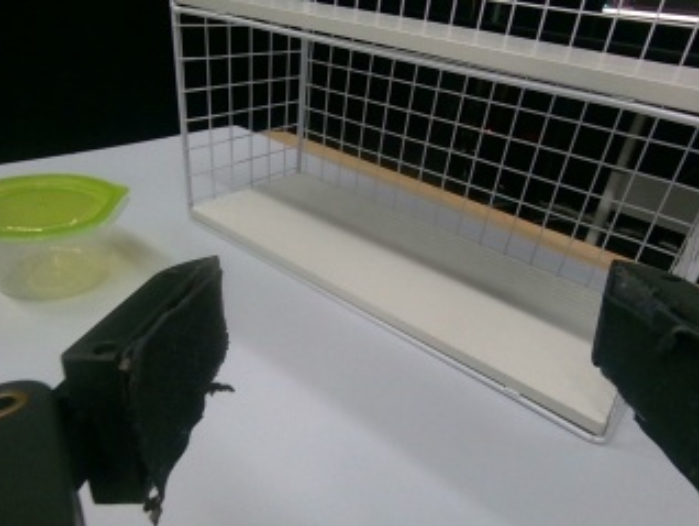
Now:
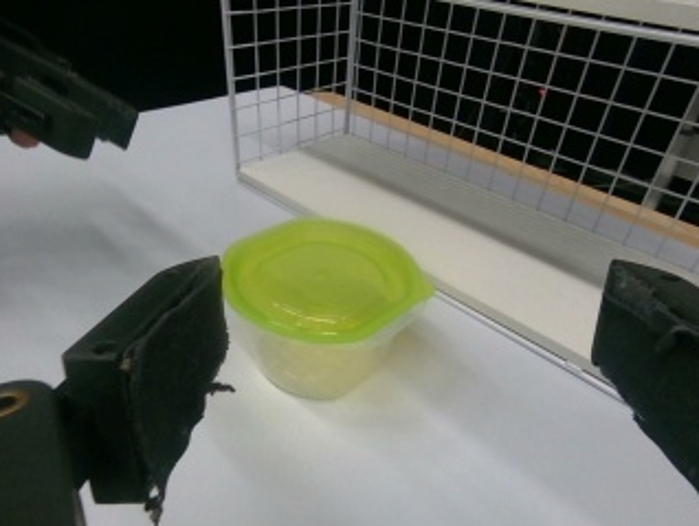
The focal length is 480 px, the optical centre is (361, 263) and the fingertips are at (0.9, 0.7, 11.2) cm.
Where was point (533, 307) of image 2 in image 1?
[475, 336]
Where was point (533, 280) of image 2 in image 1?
[475, 311]
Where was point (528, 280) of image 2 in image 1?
[471, 311]
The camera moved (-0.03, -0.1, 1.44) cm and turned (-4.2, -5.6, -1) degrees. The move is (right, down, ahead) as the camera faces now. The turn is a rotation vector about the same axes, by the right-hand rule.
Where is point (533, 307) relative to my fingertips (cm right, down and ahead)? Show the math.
In image 1: (475, 336)
Lens distortion: small
Corrected for the turn = (475, 336) rotated by (4.2, 5.6, 1) degrees = (524, 304)
Shift in x = 524 - 533 = -9 px, too small to triangulate
Depth ≈ 32.2 cm
Right of the camera = (x - centre x) * depth / focal length = (533 - 361) * 32.2 / 480 = 11.5 cm
Down from the camera = (y - centre y) * depth / focal length = (307 - 263) * 32.2 / 480 = 3.0 cm
Offset = (right, down, depth) - fingertips = (11.5, 3.0, 32.2) - (0.9, 0.7, 11.2) = (10.6, 2.3, 21.0) cm
Is that point where the fingertips would close? no
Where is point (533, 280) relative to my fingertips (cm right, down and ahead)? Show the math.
In image 1: (475, 311)
Lens distortion: small
Corrected for the turn = (475, 311) rotated by (4.2, 5.6, 1) degrees = (525, 279)
Shift in x = 525 - 533 = -8 px, too small to triangulate
Depth ≈ 34.6 cm
Right of the camera = (x - centre x) * depth / focal length = (533 - 361) * 34.6 / 480 = 12.4 cm
Down from the camera = (y - centre y) * depth / focal length = (280 - 263) * 34.6 / 480 = 1.2 cm
Offset = (right, down, depth) - fingertips = (12.4, 1.2, 34.6) - (0.9, 0.7, 11.2) = (11.5, 0.5, 23.4) cm
Is that point where the fingertips would close? no
